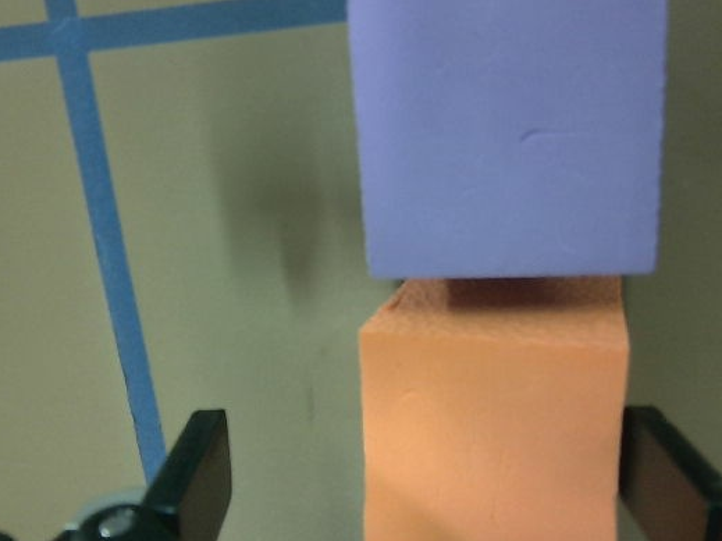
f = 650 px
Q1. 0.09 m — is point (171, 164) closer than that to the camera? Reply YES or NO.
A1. NO.

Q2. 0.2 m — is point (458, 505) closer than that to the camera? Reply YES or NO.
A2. YES.

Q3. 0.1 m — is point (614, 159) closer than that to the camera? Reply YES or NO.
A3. NO.

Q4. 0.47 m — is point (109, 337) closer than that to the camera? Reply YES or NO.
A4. YES.

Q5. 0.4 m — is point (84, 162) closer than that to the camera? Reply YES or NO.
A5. YES.

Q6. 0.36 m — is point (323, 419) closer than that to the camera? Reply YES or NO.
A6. YES.

